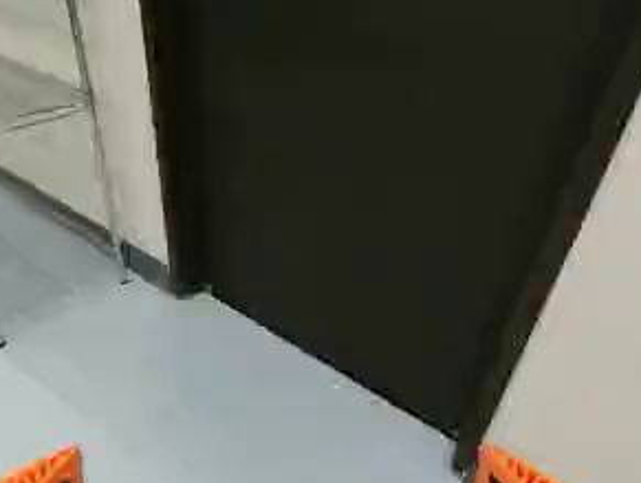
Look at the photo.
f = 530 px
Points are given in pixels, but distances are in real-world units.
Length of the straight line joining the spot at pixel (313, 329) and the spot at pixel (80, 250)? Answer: Between the spot at pixel (313, 329) and the spot at pixel (80, 250), the distance is 0.904 meters.
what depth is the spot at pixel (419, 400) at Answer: The camera sees the spot at pixel (419, 400) at a depth of 1.178 meters.
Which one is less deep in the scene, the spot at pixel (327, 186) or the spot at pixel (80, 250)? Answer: Depth-wise, of the spot at pixel (327, 186) and the spot at pixel (80, 250), the nearer is the spot at pixel (327, 186).
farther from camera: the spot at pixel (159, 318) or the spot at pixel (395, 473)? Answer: Comparing the spot at pixel (395, 473) and the spot at pixel (159, 318), the more distant object is the spot at pixel (159, 318).
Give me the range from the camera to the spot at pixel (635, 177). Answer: Relative to the camera, the spot at pixel (635, 177) sits at a depth of 0.723 meters.
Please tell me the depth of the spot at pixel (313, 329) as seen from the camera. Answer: In camera coordinates, the spot at pixel (313, 329) has a depth of 1.333 meters.
